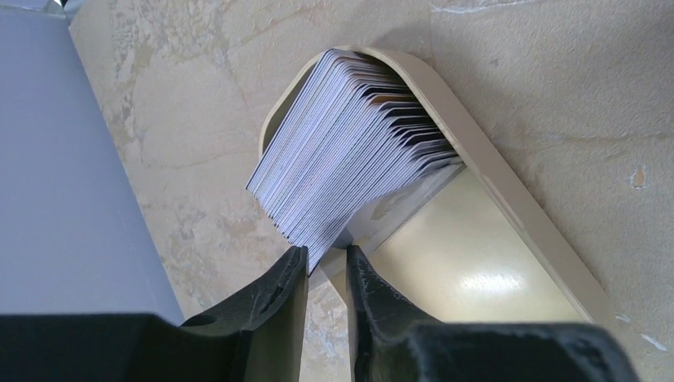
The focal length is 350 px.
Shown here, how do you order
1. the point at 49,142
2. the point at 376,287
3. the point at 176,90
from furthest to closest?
the point at 49,142, the point at 176,90, the point at 376,287

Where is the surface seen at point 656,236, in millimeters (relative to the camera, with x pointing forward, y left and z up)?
(134, -126, -18)

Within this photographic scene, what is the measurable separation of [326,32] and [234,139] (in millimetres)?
112

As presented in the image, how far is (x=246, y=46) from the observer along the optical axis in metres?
0.23

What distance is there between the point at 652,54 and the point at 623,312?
105 millimetres

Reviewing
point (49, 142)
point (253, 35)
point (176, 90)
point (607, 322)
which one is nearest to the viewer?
point (607, 322)

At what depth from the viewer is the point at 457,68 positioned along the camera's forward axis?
15.9 cm

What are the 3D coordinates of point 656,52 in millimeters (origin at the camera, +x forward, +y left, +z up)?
(119, -112, 49)

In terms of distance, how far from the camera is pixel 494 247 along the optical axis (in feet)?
0.56

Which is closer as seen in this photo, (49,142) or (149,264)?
(49,142)

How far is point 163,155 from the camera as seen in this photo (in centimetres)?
33.2

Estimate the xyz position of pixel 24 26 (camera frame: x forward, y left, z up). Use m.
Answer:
(0.377, 0.331, 0.174)

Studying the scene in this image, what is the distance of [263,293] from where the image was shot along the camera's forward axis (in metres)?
0.09

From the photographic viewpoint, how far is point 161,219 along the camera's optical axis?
371mm

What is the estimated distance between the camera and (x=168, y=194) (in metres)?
0.35

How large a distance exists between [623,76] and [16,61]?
507 mm

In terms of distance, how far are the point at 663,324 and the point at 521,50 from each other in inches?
5.05

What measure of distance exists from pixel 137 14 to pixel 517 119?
0.990 feet

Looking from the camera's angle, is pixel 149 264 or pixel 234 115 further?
pixel 149 264

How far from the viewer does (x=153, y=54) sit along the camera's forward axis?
293 millimetres

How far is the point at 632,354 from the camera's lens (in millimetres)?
149

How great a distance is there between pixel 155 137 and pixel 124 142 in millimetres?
68

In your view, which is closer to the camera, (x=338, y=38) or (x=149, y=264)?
(x=338, y=38)
